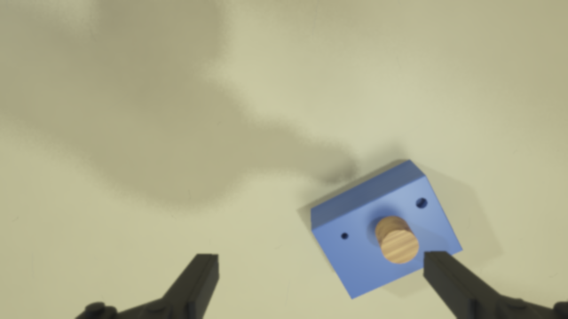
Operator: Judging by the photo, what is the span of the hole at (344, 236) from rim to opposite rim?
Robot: 4mm
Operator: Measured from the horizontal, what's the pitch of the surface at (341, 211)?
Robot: 89 deg
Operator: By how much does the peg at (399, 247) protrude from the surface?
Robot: 18mm
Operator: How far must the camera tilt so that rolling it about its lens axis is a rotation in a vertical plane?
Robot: 75 deg
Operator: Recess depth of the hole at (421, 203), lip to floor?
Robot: 6mm
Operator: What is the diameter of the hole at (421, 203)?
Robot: 6mm
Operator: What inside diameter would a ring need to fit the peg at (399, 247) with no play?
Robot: 18mm
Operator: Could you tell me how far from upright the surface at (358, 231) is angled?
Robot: 90 deg
